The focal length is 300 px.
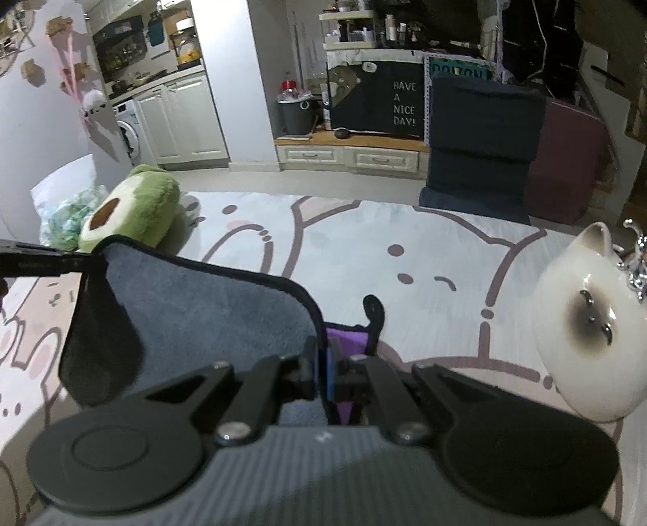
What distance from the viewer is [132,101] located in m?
1.928

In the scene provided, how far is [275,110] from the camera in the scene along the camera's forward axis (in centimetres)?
183.7

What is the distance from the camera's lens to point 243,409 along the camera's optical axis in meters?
0.065

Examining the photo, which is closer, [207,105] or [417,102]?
[417,102]

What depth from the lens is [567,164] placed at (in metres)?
1.124

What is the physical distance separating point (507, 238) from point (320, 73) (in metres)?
2.138

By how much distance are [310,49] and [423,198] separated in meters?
1.664

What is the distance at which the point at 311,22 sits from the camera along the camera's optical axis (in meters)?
1.572

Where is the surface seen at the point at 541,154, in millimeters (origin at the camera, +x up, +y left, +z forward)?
(618, -1118, 1150)

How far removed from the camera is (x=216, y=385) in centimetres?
7.6

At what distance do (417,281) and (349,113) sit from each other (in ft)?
5.763

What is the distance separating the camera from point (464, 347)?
0.245m

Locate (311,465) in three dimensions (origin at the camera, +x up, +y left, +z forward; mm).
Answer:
(-35, 2, 47)

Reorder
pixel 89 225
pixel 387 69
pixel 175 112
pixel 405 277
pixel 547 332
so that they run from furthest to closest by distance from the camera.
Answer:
pixel 175 112
pixel 387 69
pixel 89 225
pixel 405 277
pixel 547 332

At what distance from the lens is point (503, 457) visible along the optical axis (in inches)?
1.66

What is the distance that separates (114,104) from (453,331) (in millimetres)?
3232

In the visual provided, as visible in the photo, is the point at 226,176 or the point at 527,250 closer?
the point at 527,250
